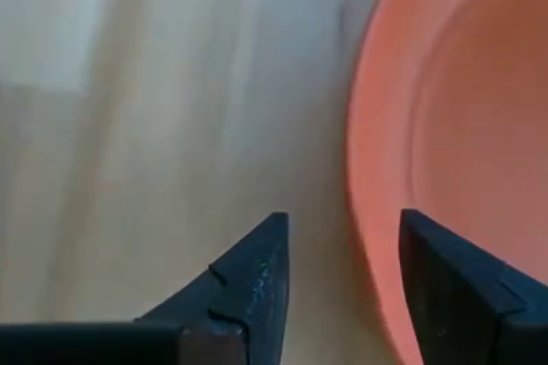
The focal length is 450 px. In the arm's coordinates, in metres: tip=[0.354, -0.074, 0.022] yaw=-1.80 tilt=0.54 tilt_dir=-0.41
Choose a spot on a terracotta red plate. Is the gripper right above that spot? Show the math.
Terracotta red plate: pixel (540, 114)
Spot straight below the gripper: (326, 230)
Offset right in the picture: about 0.068 m
Offset up in the picture: about 0.037 m
Picture right, in the arm's axes = (cos(yaw), sin(yaw)) = (cos(-1.80), sin(-1.80)) = (-0.227, -0.974)
Picture up, in the arm's axes = (-sin(yaw), cos(yaw)) = (0.974, -0.227)
Move = offset right * picture right + offset up * picture up = 0.068 * (-0.227, -0.974) + 0.037 * (0.974, -0.227) = (0.021, -0.075) m
Target = tip + move = (0.354, -0.074) + (0.021, -0.075) = (0.375, -0.149) m
Length of the move = sqrt(0.021^2 + (-0.075)^2) = 0.078 m
Lined up (within 0.02 m)? 0.078 >= 0.02, so no
